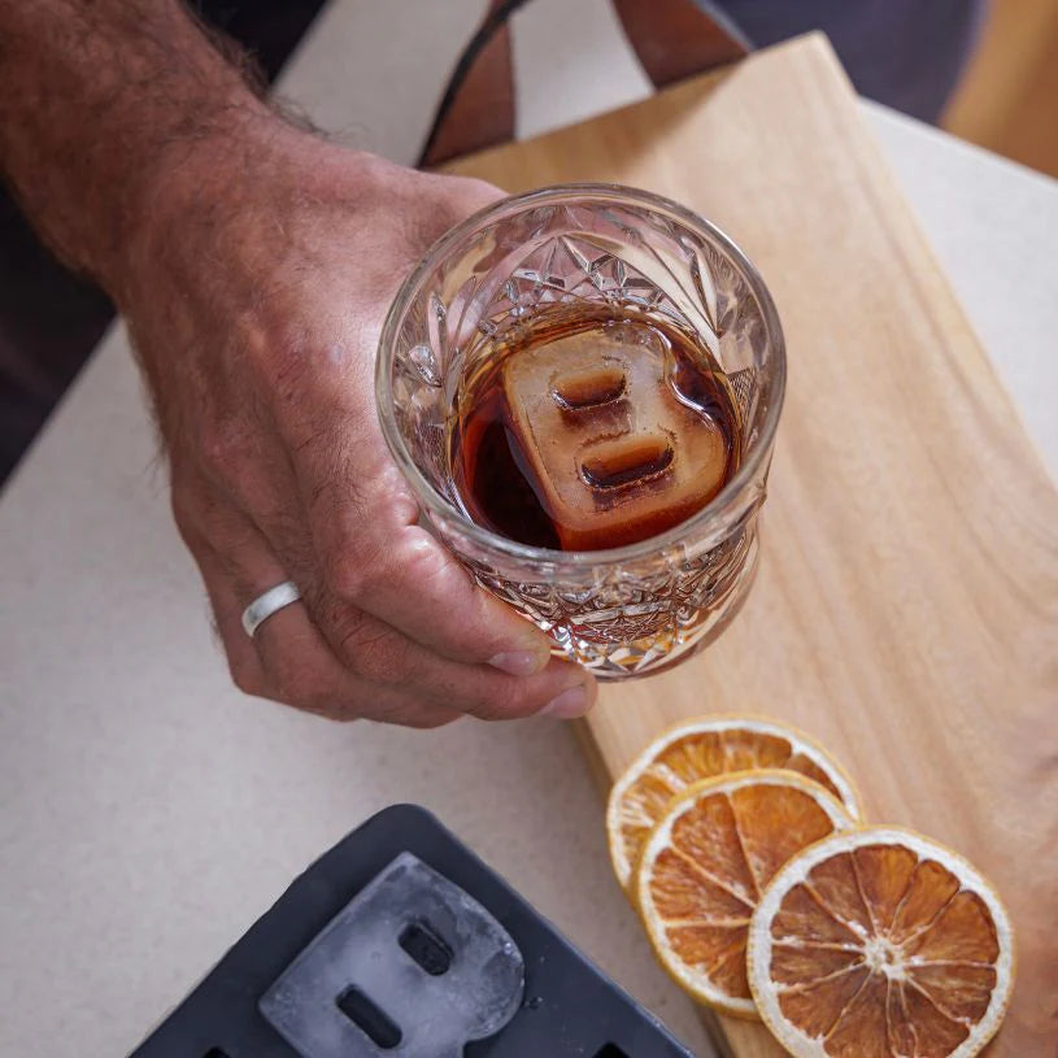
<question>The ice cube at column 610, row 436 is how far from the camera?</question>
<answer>42.4cm</answer>
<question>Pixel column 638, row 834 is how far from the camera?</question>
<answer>51.0cm</answer>
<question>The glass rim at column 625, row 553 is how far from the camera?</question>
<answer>39.3cm</answer>
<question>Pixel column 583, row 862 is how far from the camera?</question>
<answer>53.5cm</answer>
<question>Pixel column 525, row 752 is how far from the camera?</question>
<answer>55.0cm</answer>
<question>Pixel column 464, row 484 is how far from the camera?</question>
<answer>43.7cm</answer>
